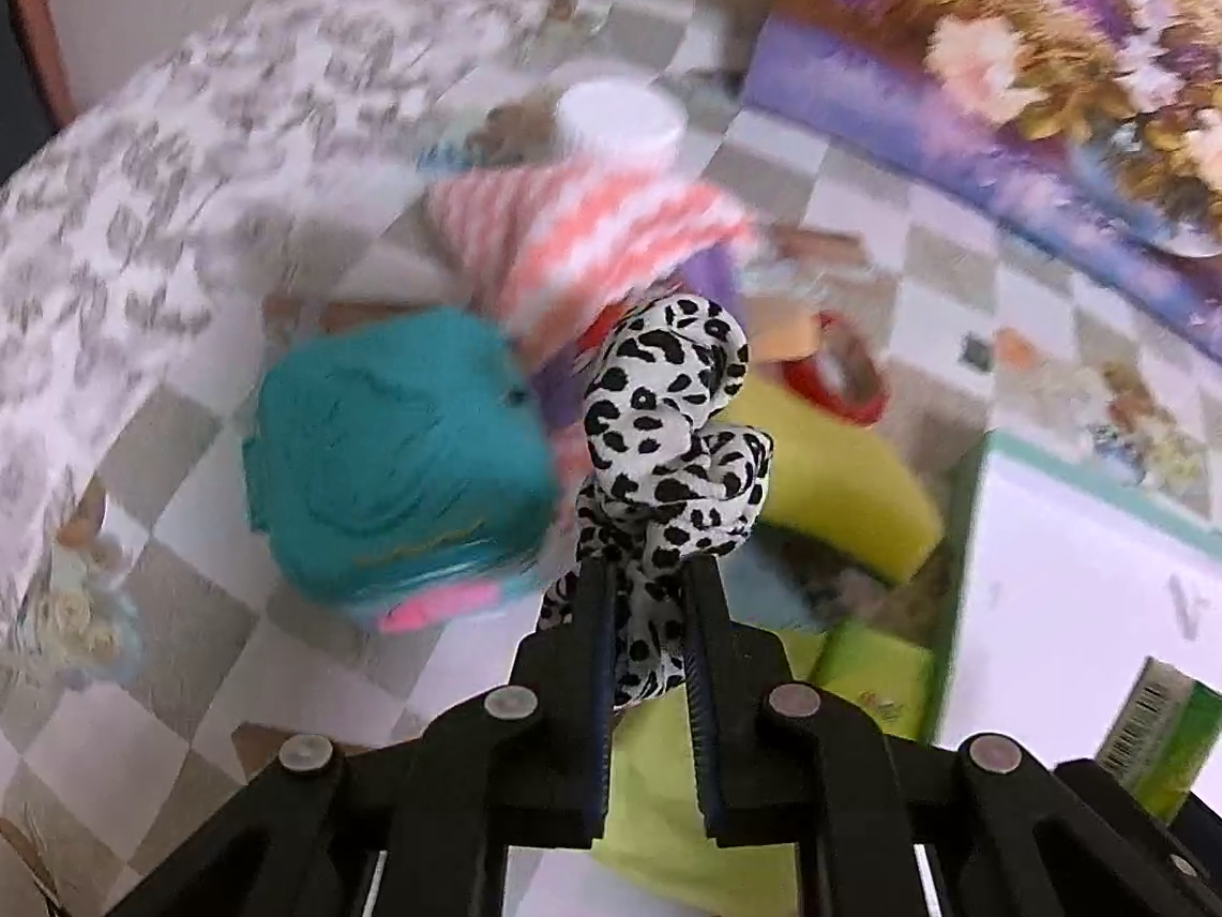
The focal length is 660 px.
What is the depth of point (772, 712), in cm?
7.5
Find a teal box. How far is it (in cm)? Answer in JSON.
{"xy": [395, 464], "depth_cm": 16.4}
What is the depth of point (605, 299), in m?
0.238
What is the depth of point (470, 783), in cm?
6.3
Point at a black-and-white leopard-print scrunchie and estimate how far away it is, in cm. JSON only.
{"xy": [668, 421], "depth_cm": 12.5}
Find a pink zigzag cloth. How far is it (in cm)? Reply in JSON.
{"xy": [590, 229], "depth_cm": 21.6}
